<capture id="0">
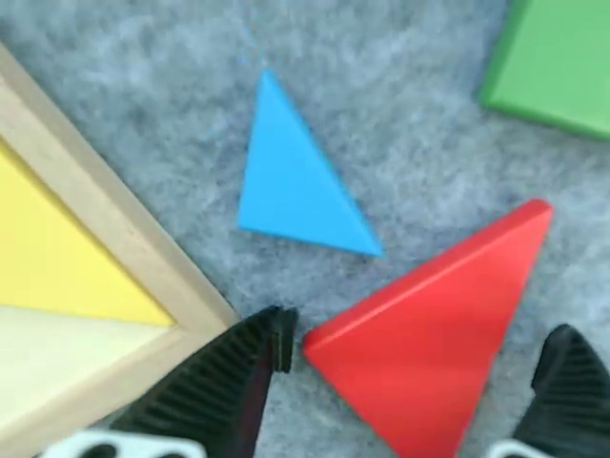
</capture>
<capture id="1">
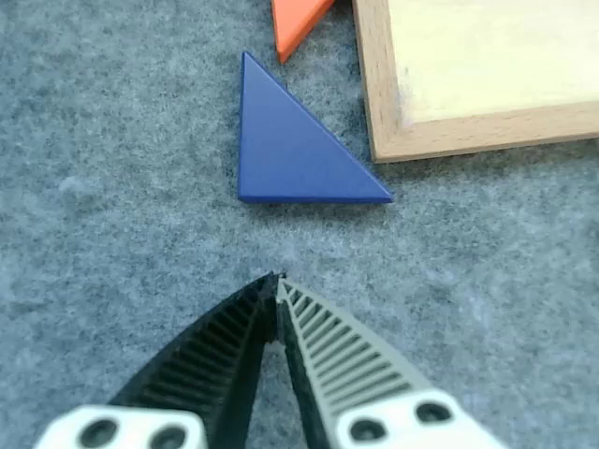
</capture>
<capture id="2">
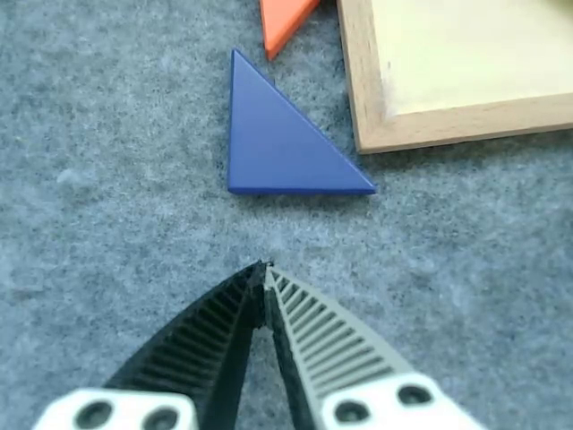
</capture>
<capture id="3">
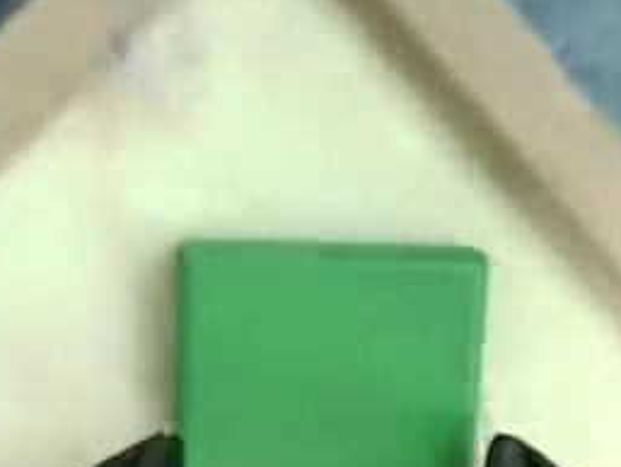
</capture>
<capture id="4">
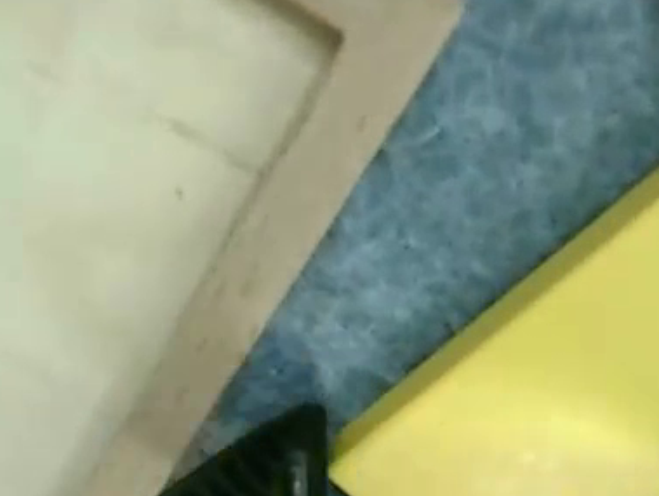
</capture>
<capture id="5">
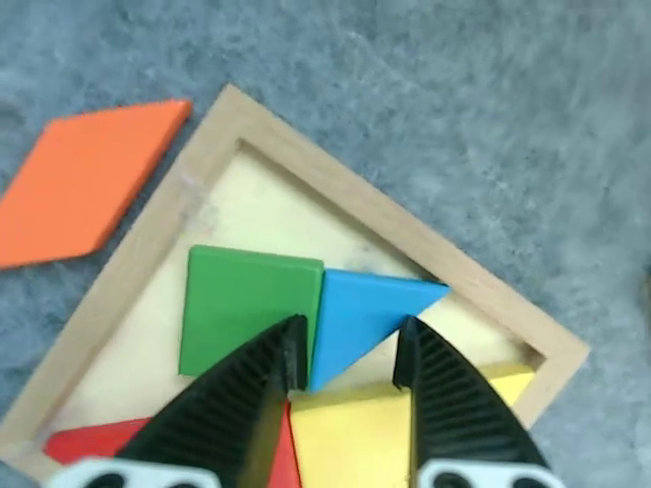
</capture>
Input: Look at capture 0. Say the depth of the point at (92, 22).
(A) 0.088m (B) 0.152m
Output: A
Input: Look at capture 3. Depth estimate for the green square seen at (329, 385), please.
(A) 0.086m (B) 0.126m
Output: B
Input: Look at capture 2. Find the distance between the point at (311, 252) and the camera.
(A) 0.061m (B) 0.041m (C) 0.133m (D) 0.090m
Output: C
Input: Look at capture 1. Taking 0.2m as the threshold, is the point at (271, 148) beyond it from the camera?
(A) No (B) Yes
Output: A
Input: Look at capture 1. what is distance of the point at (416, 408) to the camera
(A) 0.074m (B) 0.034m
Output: A
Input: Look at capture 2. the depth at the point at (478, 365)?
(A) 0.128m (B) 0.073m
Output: A
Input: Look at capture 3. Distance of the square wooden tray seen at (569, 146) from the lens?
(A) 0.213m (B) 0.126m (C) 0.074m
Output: B
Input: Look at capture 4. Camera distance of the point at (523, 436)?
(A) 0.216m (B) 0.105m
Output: B
